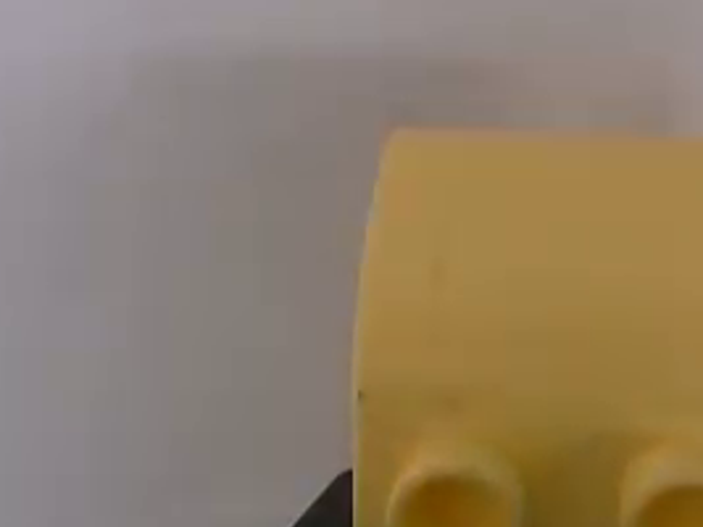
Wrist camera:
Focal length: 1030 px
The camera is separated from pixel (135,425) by 125 mm.
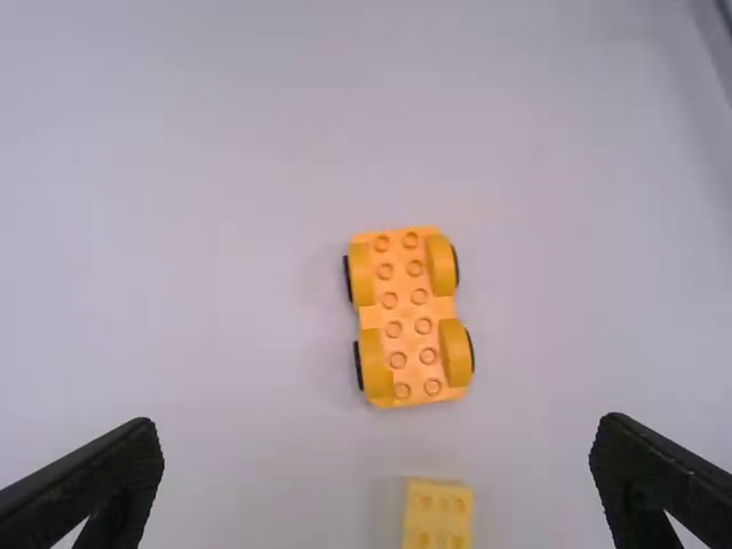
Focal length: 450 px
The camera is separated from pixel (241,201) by 275 mm.
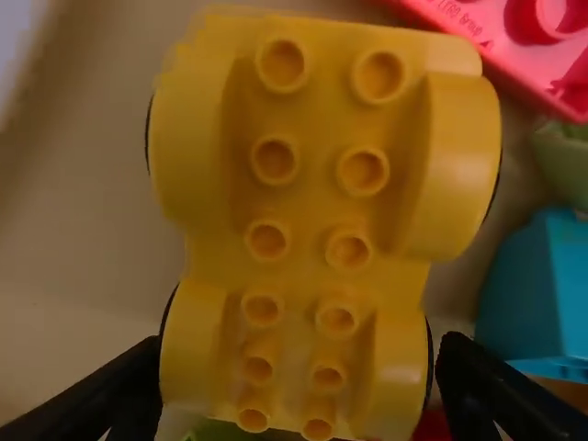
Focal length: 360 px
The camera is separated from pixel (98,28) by 80 mm.
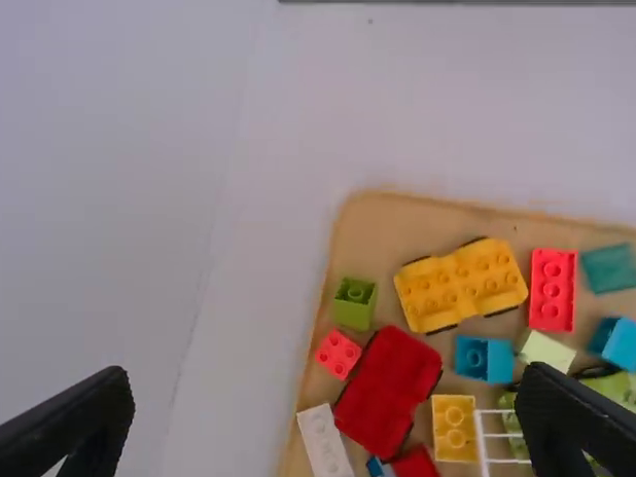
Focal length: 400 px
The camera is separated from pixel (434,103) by 379 mm.
